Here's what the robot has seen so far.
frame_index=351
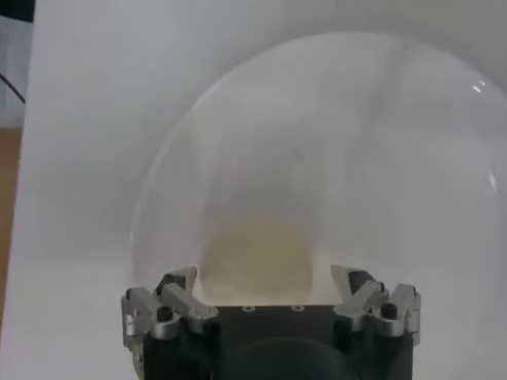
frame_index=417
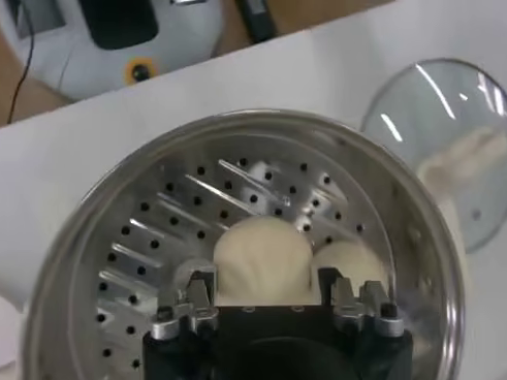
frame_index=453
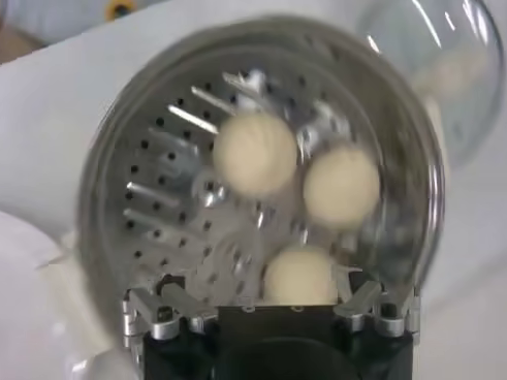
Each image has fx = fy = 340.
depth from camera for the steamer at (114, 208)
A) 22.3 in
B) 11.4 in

B) 11.4 in

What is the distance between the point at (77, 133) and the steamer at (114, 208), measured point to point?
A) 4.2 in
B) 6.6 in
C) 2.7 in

B) 6.6 in

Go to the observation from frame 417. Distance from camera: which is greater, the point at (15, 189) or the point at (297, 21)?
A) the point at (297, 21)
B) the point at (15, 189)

A) the point at (297, 21)

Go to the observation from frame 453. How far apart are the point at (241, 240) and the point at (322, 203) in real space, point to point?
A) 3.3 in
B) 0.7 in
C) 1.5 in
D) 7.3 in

A) 3.3 in

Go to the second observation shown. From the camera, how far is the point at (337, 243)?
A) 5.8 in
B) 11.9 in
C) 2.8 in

B) 11.9 in

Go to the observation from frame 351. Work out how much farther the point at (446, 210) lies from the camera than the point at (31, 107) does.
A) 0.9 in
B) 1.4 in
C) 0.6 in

B) 1.4 in

